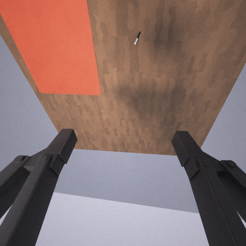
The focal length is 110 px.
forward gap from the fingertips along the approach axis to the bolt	29.5 centimetres
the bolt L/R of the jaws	right
